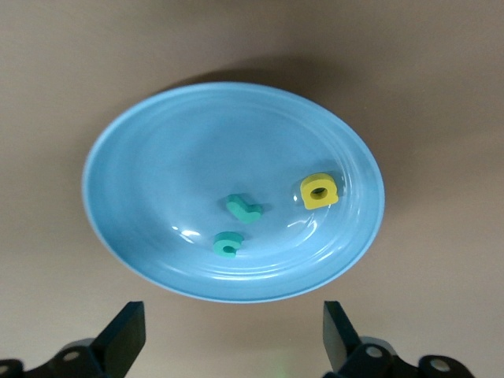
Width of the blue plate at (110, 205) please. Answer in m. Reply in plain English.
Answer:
The breadth of the blue plate at (110, 205) is about 0.185 m.
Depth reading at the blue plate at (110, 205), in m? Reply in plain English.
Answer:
The picture puts the blue plate at (110, 205) at a depth of 0.205 m.
